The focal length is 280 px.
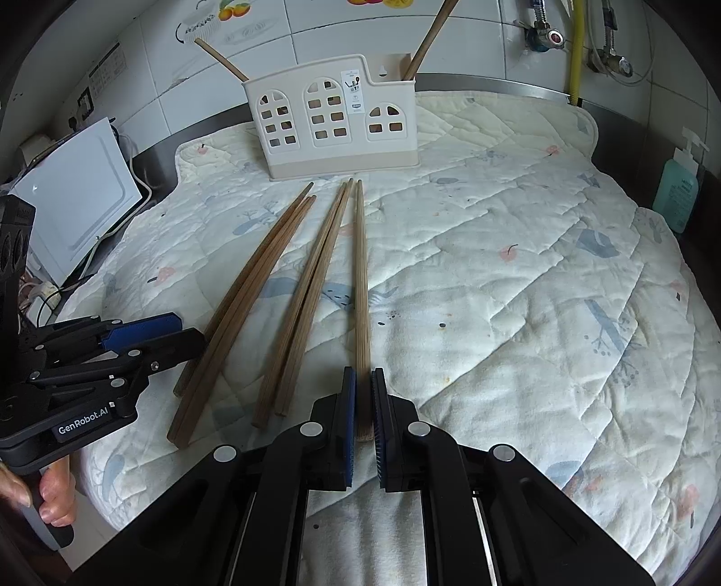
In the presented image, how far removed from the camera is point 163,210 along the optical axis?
0.357 metres

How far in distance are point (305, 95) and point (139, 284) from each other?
0.265 meters

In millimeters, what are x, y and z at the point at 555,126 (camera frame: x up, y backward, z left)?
(282, -283, -306)

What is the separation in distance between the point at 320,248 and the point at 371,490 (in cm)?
15.9

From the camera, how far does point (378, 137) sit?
26.5 cm

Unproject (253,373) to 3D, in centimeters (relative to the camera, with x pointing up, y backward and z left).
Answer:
(-3.6, -14.0, 5.8)

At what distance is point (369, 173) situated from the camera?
28.6 centimetres

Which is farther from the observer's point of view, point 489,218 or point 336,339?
point 489,218

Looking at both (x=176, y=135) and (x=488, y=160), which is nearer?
(x=488, y=160)

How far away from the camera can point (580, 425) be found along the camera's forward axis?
90 millimetres

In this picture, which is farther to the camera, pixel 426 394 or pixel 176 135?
pixel 176 135

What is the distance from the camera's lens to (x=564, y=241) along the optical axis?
0.564 feet

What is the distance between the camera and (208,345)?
15.2cm

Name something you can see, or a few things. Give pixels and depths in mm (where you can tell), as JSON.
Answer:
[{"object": "holder", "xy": [333, 121], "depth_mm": 253}, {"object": "white appliance", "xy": [76, 198]}, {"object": "blue-green soap bottle", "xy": [678, 193]}]

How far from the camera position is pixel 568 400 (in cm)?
9.9

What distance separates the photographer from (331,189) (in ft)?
0.892

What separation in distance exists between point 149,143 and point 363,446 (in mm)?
743

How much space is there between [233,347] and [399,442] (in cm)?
11.8
